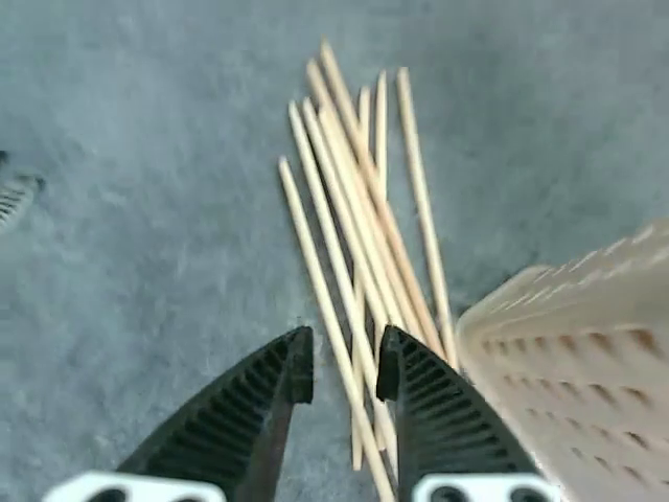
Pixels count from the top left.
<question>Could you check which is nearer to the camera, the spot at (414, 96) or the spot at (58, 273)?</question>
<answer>The nearer one is the spot at (58, 273).</answer>
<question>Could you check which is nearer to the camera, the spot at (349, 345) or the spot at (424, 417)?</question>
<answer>Looks like the spot at (424, 417).</answer>
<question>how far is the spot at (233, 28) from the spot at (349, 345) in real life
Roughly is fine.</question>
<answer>Estimated: 19cm.</answer>
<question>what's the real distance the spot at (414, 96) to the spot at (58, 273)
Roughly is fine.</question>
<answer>That's roughly 20cm.</answer>
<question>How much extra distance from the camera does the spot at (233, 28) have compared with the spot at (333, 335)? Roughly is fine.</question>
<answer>Close to 4cm.</answer>
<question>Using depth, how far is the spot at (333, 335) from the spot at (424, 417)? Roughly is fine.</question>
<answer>About 13cm apart.</answer>
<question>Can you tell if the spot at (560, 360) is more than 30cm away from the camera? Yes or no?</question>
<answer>no</answer>
